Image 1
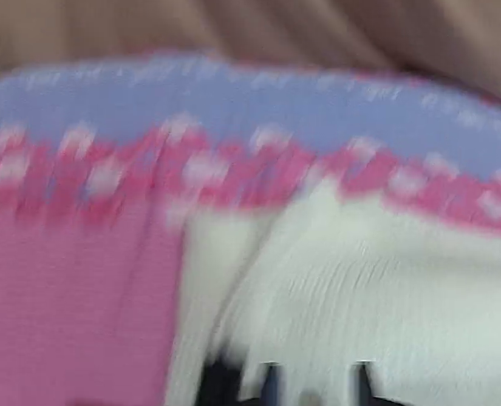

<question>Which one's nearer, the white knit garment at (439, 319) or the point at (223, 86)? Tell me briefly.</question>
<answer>the white knit garment at (439, 319)</answer>
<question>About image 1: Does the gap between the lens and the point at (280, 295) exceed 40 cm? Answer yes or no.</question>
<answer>No.</answer>
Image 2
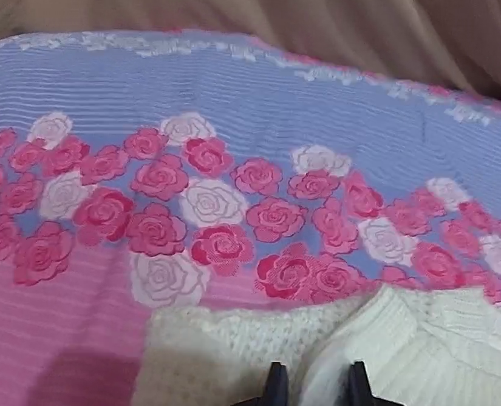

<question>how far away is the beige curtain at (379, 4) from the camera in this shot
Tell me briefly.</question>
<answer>I'd say 37.7 cm.</answer>
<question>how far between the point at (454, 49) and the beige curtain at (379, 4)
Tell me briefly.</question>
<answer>11.5 cm or so.</answer>
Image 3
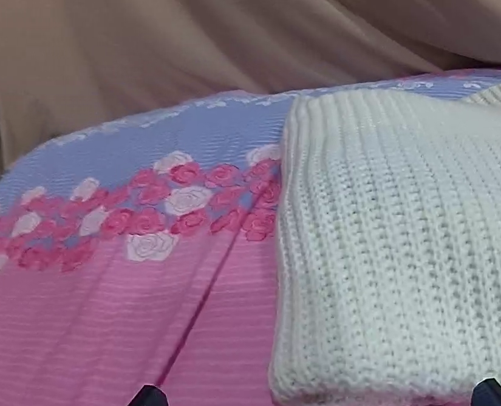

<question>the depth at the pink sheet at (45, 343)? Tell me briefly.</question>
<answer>Around 19.0 cm.</answer>
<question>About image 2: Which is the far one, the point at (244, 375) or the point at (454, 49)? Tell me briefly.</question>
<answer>The more distant is the point at (454, 49).</answer>
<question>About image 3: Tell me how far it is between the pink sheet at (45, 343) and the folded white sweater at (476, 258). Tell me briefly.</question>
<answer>Estimated: 22.7 cm.</answer>
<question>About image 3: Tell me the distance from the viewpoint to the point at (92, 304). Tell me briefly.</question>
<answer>Estimated at 20.8 cm.</answer>
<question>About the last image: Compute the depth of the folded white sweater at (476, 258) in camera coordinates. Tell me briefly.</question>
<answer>Close to 11.1 cm.</answer>
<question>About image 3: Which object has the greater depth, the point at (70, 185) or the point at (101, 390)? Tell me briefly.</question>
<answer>The point at (70, 185) is further.</answer>
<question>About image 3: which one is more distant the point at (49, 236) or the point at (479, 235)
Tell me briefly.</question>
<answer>My answer is the point at (49, 236).</answer>
